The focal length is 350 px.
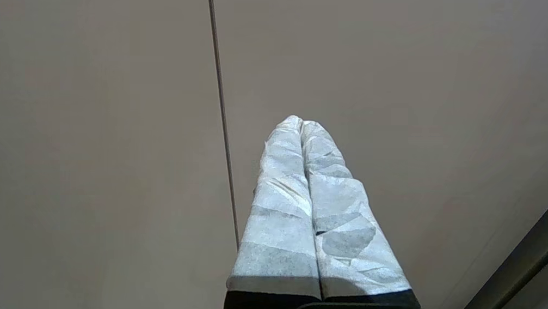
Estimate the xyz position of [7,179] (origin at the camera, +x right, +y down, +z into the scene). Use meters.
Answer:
(-0.350, 0.032, 0.463)

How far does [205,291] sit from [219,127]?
399 millimetres

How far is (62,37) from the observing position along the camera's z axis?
14.42 inches

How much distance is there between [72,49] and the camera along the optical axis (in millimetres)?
376

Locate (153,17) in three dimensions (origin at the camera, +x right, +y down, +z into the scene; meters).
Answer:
(-0.125, -0.143, 0.369)

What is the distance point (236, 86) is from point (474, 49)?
302mm

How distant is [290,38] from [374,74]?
12.2 centimetres

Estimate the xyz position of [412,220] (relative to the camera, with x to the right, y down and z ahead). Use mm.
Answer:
(254, 122, 656)

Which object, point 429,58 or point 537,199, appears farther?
point 537,199

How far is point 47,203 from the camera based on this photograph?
49.9cm

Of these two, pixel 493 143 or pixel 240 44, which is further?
pixel 493 143

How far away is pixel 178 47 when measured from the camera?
393mm

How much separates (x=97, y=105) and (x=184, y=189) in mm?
173

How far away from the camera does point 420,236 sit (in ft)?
2.27

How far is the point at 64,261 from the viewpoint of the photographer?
0.58m

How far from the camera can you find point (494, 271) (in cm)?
83.0

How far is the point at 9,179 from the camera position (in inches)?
18.26

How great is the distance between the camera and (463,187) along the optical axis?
61.7 cm

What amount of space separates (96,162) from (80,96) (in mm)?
99

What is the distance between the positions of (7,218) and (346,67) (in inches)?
20.29

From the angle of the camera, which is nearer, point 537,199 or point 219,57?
point 219,57
